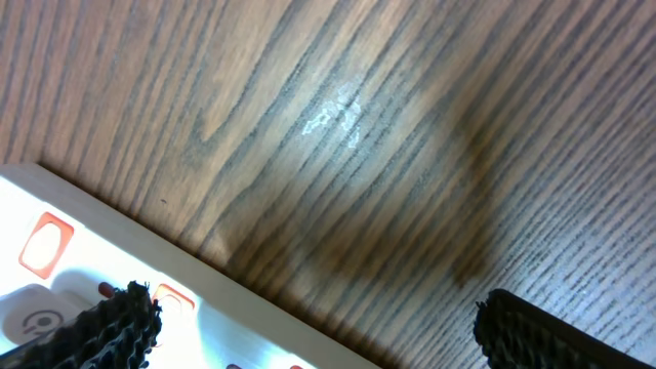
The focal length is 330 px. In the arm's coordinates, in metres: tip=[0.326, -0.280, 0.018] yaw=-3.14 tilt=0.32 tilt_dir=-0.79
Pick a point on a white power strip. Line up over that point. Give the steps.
White power strip: pixel (76, 246)
Going straight down, the gripper lands at: (340, 266)
Error right in the picture ≈ -0.094 m
Error up in the picture ≈ 0.005 m
Picture right, in the arm's axes = (cos(yaw), sin(yaw)) = (cos(-3.14), sin(-3.14)) = (-1.000, -0.002)
Picture up, in the arm's axes = (-sin(yaw), cos(yaw)) = (0.002, -1.000)
Move = error right · picture right + error up · picture up = -0.094 · (-1.000, -0.002) + 0.005 · (0.002, -1.000) = (0.094, -0.005) m
Goal = tip + move = (0.326, -0.280) + (0.094, -0.005) = (0.420, -0.285) m
Distance to move = √(0.094² + (-0.005)²) = 0.094 m
Already lined up (within 0.02 m)? 0.094 ≥ 0.02, so no
